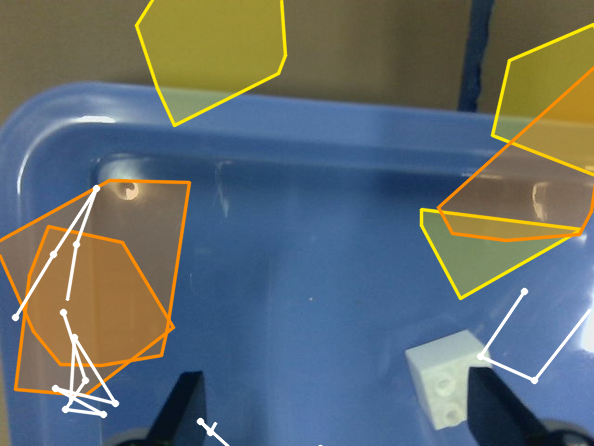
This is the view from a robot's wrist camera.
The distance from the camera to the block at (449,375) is 18.8 cm.
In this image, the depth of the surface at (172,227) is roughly 18.0 cm.
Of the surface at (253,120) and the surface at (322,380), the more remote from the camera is the surface at (322,380).
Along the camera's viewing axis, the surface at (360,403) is 21.0 cm out.
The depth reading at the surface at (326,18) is 16.9 cm.
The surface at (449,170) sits 18.4 cm from the camera.
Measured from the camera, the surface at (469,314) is 20.5 cm away.
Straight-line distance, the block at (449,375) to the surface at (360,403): 4.7 cm.
